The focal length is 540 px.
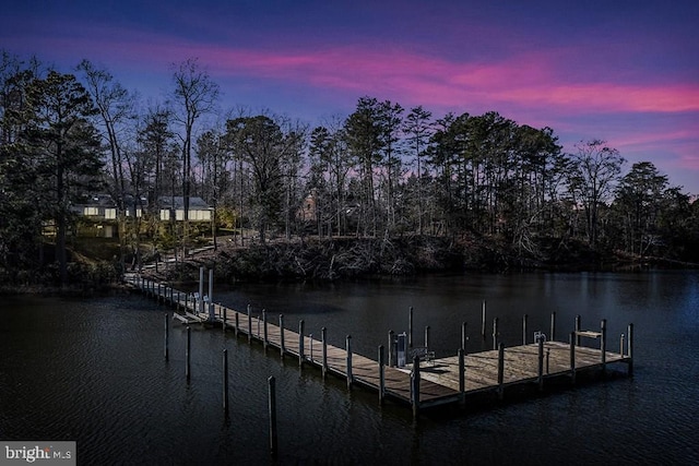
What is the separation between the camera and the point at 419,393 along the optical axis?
15945 mm

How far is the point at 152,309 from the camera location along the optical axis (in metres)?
33.2

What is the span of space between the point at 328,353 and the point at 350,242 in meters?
39.4

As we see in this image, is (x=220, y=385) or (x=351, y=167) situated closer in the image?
(x=220, y=385)

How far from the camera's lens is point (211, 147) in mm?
68000

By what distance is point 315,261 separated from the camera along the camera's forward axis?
55.0 metres

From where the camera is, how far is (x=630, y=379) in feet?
64.2

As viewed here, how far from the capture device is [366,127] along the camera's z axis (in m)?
61.7

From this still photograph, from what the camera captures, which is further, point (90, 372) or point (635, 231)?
point (635, 231)

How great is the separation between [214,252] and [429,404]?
3951 centimetres

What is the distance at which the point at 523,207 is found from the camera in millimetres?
72438

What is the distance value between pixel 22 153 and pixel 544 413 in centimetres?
3663

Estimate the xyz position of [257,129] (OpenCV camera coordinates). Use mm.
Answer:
(-9667, -10868, 56906)

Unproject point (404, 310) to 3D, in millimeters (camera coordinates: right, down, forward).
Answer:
(3411, 4795, 33594)

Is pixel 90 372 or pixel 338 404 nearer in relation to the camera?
pixel 338 404

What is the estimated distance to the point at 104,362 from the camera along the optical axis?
21109 millimetres

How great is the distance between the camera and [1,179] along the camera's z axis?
119 feet

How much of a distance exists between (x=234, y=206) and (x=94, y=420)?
2192 inches

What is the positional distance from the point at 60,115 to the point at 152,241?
20.1m

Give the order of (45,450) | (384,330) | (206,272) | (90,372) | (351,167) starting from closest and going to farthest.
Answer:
1. (45,450)
2. (90,372)
3. (384,330)
4. (206,272)
5. (351,167)

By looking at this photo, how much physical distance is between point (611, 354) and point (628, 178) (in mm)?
64392

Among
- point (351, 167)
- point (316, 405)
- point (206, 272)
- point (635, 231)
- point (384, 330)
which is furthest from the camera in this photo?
point (635, 231)

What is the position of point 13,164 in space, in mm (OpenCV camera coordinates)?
(-22661, -4643, 36656)
